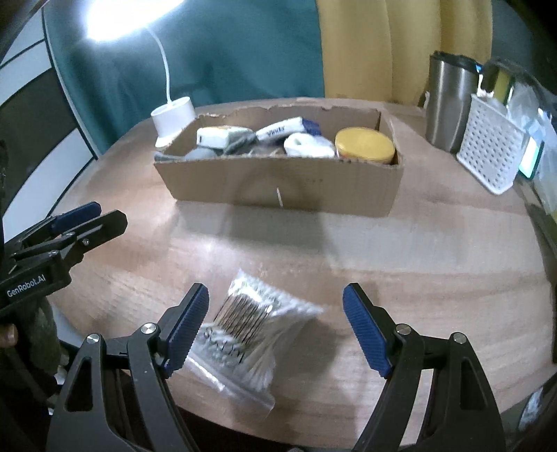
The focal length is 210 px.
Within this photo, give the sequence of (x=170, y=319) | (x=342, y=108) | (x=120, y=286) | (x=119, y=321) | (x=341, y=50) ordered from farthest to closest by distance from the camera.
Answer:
(x=341, y=50)
(x=342, y=108)
(x=120, y=286)
(x=119, y=321)
(x=170, y=319)

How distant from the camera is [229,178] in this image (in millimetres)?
199

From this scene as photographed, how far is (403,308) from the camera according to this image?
0.464 ft

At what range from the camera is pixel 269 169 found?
0.588 feet

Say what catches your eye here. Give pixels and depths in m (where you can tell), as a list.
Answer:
- white pack (218, 134): 0.225 m
- cardboard box (285, 188): 0.196 m
- steel tumbler (449, 104)
- yellow-lidded jar (364, 144): 0.170 m
- blue tissue pack (283, 129): 0.199 m
- white perforated basket (488, 146)

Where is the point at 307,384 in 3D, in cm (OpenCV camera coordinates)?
(1.8, 10.9, 11.8)

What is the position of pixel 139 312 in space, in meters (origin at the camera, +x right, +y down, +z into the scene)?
(-0.140, 0.084, 0.163)

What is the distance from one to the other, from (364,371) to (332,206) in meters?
0.149

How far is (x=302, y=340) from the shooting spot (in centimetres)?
14.0

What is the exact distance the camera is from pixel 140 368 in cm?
4.6

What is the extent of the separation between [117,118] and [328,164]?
736 millimetres

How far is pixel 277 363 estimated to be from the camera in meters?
0.131

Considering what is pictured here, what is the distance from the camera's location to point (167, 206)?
254 mm

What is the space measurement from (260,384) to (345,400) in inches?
2.47

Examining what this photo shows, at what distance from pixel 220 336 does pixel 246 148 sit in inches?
7.30

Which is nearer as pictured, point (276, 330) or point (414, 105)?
point (276, 330)

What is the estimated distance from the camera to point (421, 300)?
14.1 centimetres

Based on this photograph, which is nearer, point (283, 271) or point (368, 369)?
point (368, 369)
